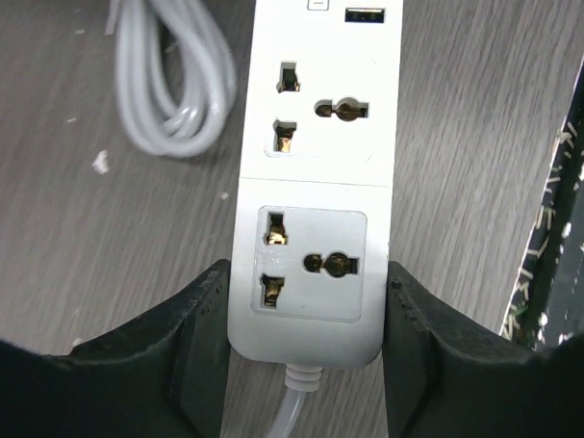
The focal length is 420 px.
[request] Depth of pixel column 458, row 148 from the viewer?
Options: 84 millimetres | 170 millimetres
[reply] 170 millimetres
[request] Depth of pixel column 419, row 387 from the viewer?
Options: 86 millimetres | 148 millimetres
[reply] 86 millimetres
[request] Depth of pixel column 261, row 278 from the viewer?
Options: 557 millimetres | 268 millimetres | 129 millimetres | 62 millimetres
[reply] 129 millimetres
[request] Depth of pixel column 281, row 312 from the viewer?
Options: 127 millimetres | 190 millimetres | 84 millimetres
[reply] 127 millimetres
[request] Depth of pixel column 222, row 50 from the viewer?
Options: 184 millimetres | 44 millimetres | 90 millimetres
[reply] 184 millimetres
[request] Depth of pixel column 326, row 420 from the viewer?
Options: 169 millimetres | 91 millimetres | 26 millimetres | 49 millimetres
[reply] 169 millimetres
